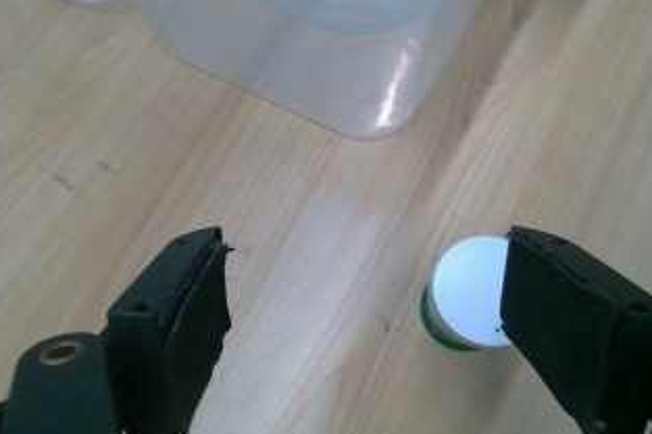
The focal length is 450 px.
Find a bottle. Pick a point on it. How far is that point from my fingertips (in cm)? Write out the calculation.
Where the fingertips would meet: pixel (355, 261), depth ≈ 11.4 cm
Bottle: pixel (467, 295), depth ≈ 16.2 cm
Forward = object depth − fingertip depth = 16.2 − 11.4 = 4.8 cm
Right of the fingertips ≈ 4.4 cm
Down from the fingertips ≈ 1.5 cm
Distance = √(forward² + right² + down²) = √(4.8² + 4.4² + 1.5²) = 6.7 cm
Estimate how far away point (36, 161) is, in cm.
26.6
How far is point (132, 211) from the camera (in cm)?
24.8
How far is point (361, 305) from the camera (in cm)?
21.8
